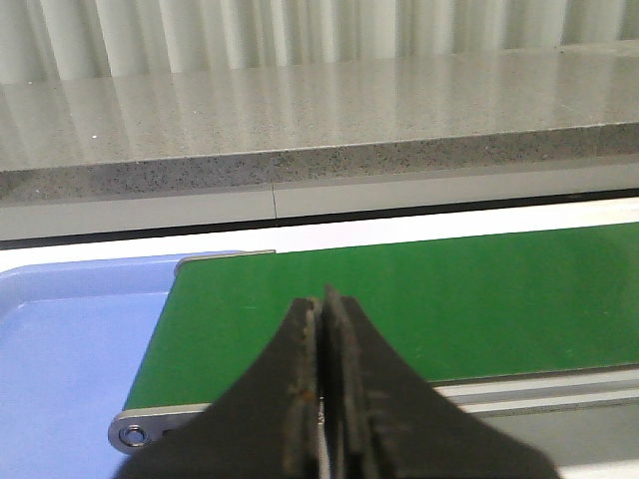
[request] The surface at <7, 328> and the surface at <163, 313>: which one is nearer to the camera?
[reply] surface at <163, 313>
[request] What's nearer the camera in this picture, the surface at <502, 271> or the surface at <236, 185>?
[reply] surface at <502, 271>
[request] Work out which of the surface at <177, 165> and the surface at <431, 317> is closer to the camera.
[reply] surface at <431, 317>
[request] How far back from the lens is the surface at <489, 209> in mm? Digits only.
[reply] 599
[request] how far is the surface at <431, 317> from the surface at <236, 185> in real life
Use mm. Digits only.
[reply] 319
